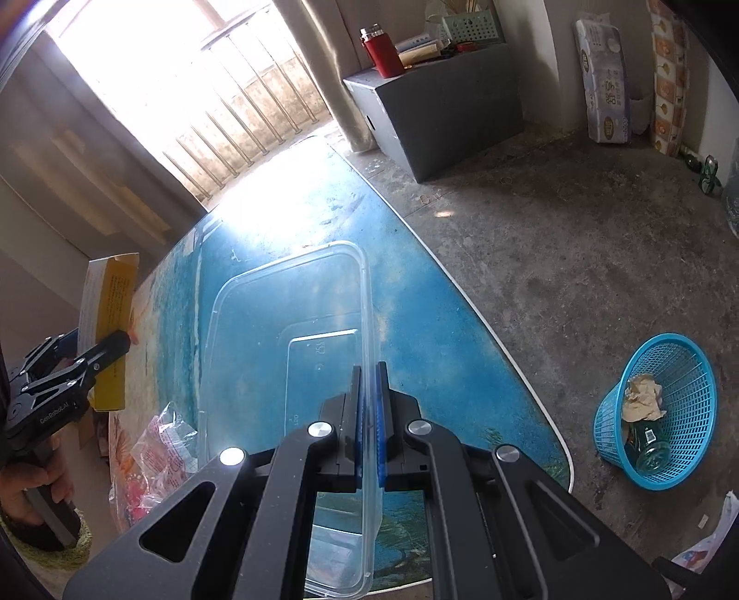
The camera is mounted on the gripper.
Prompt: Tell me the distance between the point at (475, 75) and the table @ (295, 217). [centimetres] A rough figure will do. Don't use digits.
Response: eighty-eight centimetres

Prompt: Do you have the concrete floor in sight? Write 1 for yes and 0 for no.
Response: 1

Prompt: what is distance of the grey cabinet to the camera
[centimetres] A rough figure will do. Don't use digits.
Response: seventy-six centimetres

